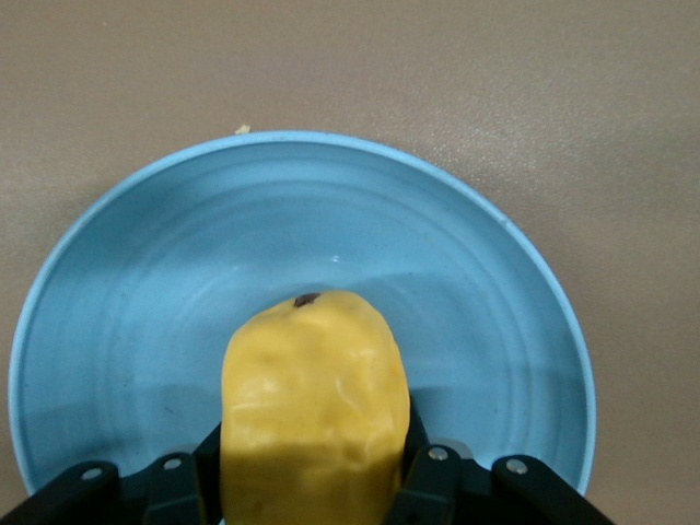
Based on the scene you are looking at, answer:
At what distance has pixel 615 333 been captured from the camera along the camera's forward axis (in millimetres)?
156

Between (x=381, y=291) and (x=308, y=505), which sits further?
(x=381, y=291)

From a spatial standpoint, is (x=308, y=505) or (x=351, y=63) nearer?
(x=308, y=505)

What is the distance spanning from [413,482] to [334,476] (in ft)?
0.084

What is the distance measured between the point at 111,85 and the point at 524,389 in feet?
0.603

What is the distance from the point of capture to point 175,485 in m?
0.092

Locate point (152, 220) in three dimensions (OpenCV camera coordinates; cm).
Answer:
(-6.8, -1.5, 14.4)

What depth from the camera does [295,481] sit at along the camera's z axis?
108 mm

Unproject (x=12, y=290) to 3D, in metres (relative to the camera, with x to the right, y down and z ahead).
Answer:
(-0.134, 0.010, 0.165)

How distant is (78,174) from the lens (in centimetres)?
15.6

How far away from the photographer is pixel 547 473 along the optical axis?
0.096 metres

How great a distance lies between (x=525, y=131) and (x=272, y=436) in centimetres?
12.7

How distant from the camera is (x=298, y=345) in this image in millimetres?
119

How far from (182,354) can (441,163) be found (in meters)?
0.121

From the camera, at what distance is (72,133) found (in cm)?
15.4

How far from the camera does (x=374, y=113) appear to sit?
0.484ft

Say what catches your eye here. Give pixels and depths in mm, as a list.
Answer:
- potato [314,410]: 112 mm
- plate [492,295]: 146 mm
